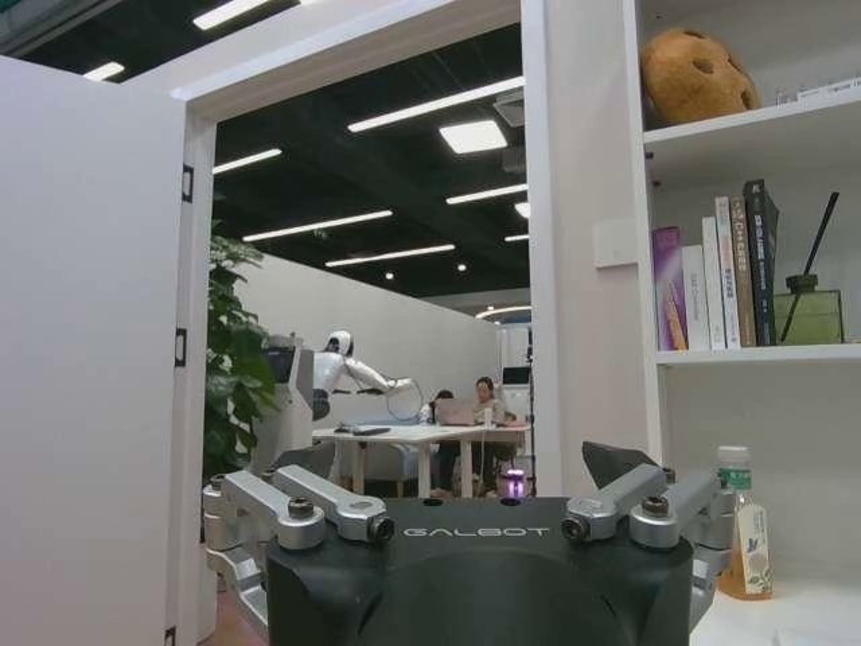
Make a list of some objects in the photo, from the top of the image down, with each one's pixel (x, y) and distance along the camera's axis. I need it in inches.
- ceiling light: [474, 94], 180.9 in
- ceiling light: [482, 135], 206.1 in
- white shelf: [768, 141], 32.3 in
- white door: [90, 172], 58.6 in
- book: [721, 203], 32.1 in
- book: [763, 214], 31.2 in
- book: [666, 241], 33.6 in
- book: [693, 268], 32.8 in
- book: [744, 288], 31.2 in
- book: [717, 337], 31.6 in
- white shelf: [836, 353], 27.2 in
- green leafy plant: [240, 385], 98.7 in
- white table: [420, 436], 142.8 in

